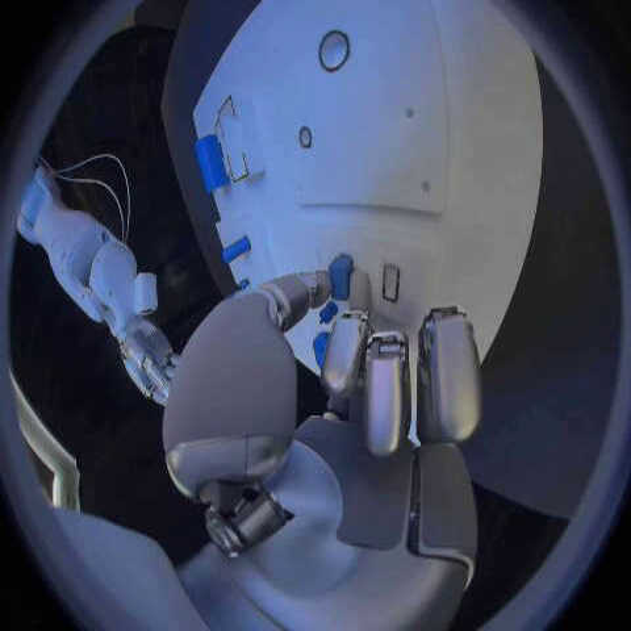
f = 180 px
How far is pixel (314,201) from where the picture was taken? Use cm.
11.6 cm.
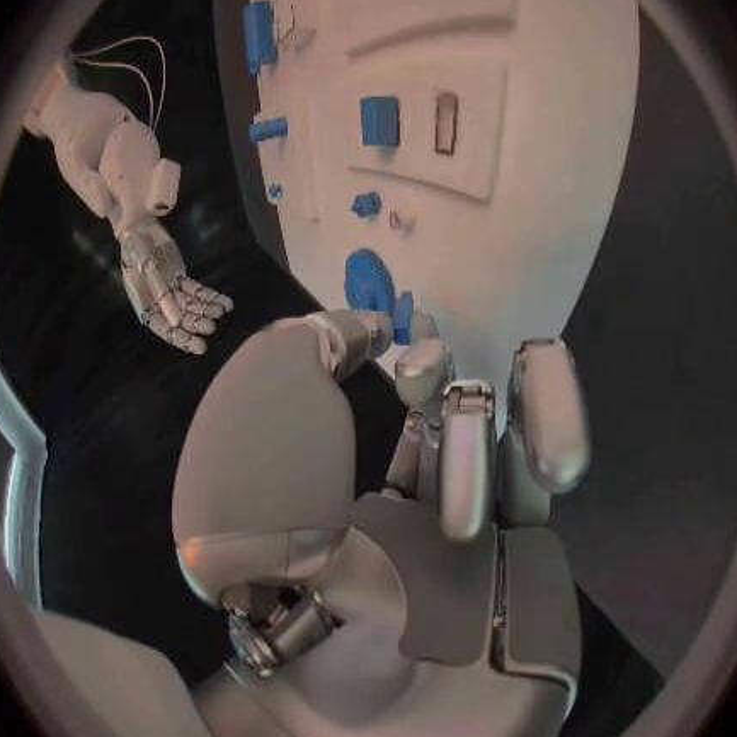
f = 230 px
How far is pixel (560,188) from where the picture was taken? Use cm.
6.0 cm.
